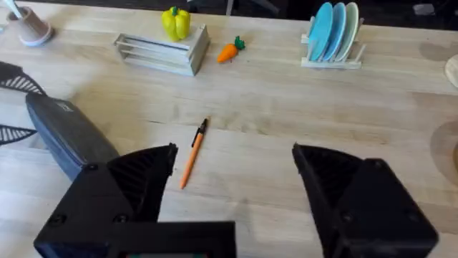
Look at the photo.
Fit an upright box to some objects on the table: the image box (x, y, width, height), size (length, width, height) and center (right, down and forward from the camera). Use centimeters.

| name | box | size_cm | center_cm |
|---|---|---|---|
| white wooden crate | [114, 24, 96, 52] | [19.0, 10.1, 6.0] | [-15.0, -18.7, 59.9] |
| orange toy carrot | [217, 36, 28, 27] | [7.3, 2.6, 2.8] | [0.4, -17.5, 59.9] |

